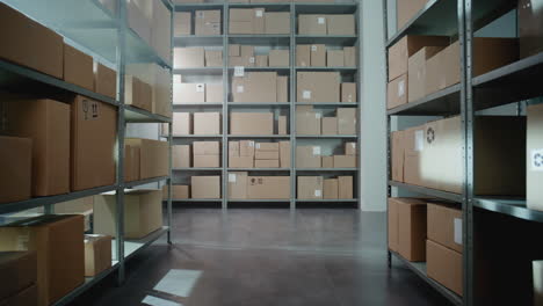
How long is the large cardboard box located at [134, 212], in m?
roughly 0.54 meters

Need depth of the large cardboard box located at [134, 212] from the camera. Use m.
roughly 3.04 meters

